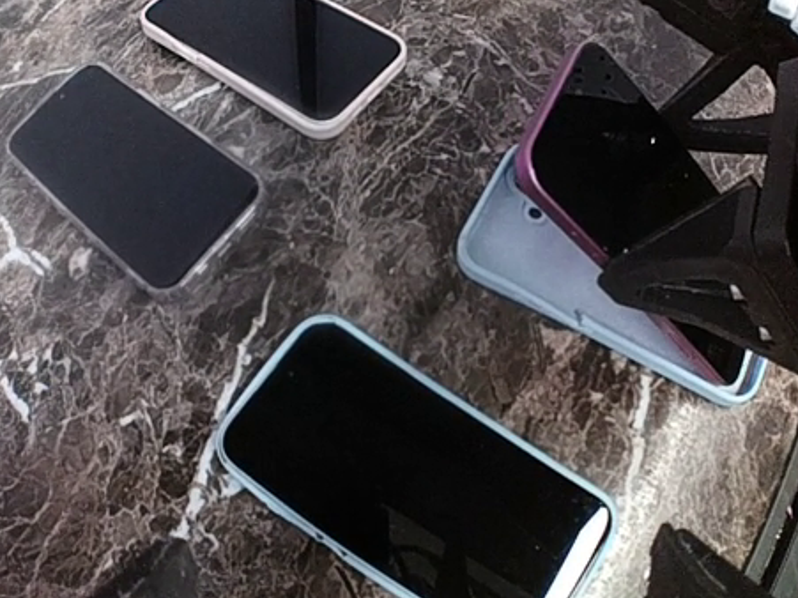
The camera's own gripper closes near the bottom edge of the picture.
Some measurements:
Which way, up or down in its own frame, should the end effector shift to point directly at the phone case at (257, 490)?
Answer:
Down.
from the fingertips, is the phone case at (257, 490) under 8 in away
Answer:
Yes.
